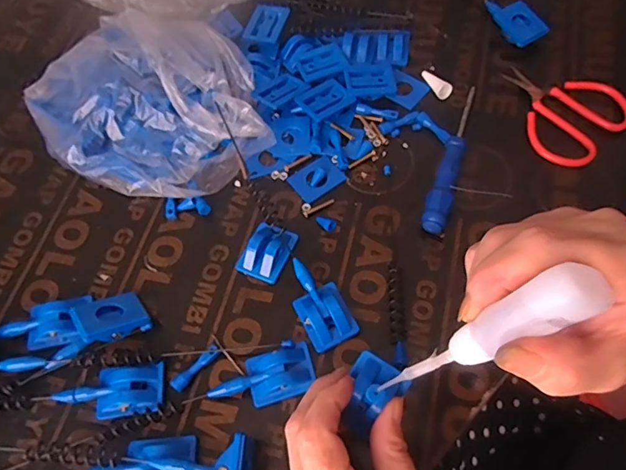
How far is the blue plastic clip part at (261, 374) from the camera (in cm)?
33.3
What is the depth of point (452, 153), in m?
0.392
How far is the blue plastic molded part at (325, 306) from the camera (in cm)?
35.4
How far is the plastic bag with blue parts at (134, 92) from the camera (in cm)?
41.9
